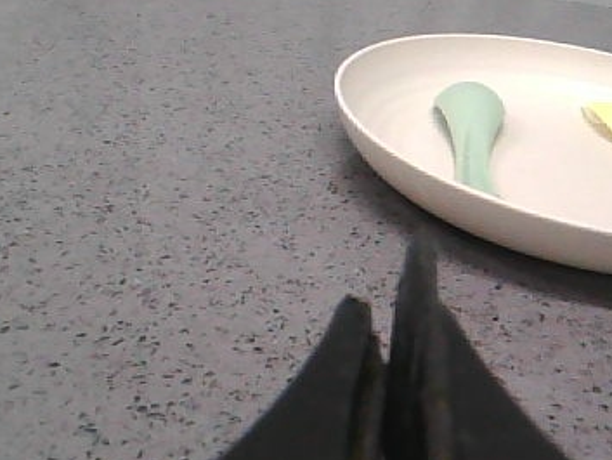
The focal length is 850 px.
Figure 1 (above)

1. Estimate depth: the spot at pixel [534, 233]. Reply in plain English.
It's about 28.5 cm away.
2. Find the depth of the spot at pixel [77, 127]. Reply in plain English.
It's about 37.5 cm away.
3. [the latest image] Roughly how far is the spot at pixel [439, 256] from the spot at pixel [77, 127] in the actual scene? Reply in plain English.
My estimate is 16.8 cm.
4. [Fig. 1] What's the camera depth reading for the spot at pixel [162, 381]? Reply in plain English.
I'd estimate 23.7 cm.
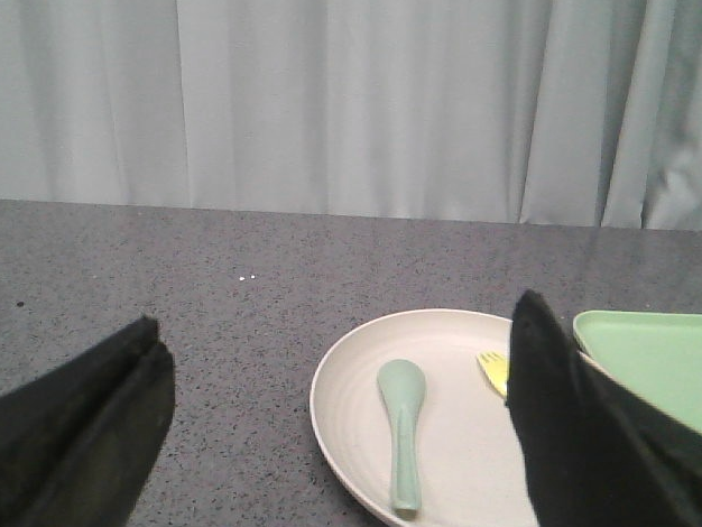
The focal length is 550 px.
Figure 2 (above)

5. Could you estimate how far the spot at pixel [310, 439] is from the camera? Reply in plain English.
The camera is 39.1 cm from the spot at pixel [310, 439].
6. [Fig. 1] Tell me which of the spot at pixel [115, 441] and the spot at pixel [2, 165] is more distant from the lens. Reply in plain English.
The spot at pixel [2, 165] is further.
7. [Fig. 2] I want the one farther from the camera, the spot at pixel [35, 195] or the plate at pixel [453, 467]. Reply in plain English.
It's the spot at pixel [35, 195].
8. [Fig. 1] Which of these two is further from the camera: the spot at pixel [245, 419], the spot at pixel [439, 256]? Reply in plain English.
It would be the spot at pixel [439, 256].
